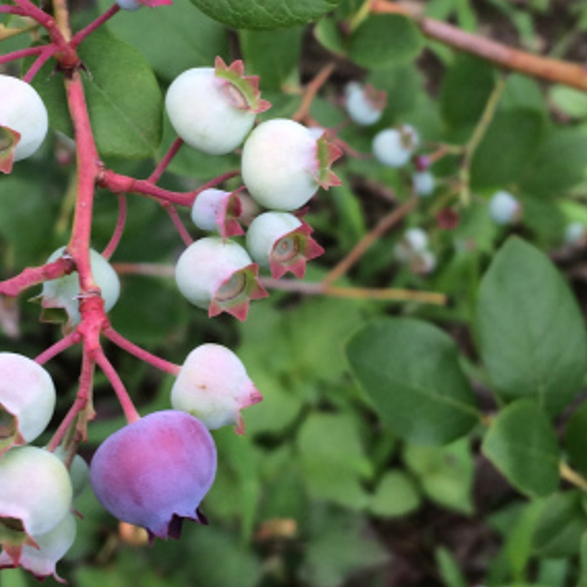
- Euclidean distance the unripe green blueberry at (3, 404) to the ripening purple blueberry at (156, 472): 2 centimetres.
